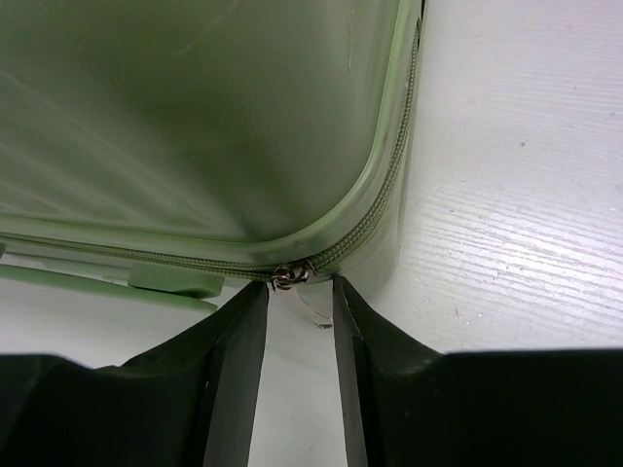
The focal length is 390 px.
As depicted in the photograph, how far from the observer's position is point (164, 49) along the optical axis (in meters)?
0.066

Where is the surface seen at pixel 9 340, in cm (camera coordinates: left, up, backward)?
(25.8, -9.3, -31.9)

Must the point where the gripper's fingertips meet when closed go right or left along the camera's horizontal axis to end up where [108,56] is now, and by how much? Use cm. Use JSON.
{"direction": "left", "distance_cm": 3.2}

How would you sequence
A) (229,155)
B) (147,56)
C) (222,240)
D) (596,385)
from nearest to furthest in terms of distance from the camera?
(596,385), (147,56), (229,155), (222,240)

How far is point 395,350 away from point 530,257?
0.191 m

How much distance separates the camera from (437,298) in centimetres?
23.5

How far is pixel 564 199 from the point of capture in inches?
9.11

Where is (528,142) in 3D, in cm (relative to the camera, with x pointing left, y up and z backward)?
(-14.5, 6.0, -24.9)

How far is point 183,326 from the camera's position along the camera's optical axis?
278 mm

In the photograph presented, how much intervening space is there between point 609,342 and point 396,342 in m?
0.193

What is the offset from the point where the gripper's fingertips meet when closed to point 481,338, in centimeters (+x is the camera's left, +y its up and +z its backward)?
(-10.6, -4.3, -7.2)

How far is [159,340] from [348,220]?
219mm

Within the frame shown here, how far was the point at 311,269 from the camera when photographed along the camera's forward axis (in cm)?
13.2

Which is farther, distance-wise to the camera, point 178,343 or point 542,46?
point 542,46

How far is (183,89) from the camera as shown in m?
0.072

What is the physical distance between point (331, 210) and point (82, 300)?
28.3 cm

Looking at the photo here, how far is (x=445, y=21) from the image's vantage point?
29.7 cm

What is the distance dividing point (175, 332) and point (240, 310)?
0.654ft

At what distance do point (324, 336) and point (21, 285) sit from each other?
280mm

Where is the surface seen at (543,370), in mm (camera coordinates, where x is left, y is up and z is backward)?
(-19, -11, -30)

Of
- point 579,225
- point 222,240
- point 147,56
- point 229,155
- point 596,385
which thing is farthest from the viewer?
point 579,225

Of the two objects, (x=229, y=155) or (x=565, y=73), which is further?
(x=565, y=73)

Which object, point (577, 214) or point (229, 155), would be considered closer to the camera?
point (229, 155)

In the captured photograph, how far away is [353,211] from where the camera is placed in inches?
4.77

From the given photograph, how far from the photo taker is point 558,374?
30 millimetres

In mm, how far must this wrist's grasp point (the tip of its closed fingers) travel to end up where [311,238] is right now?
36

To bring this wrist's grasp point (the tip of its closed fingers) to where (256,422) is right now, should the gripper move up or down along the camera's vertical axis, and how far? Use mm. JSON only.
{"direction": "down", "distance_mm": 104}
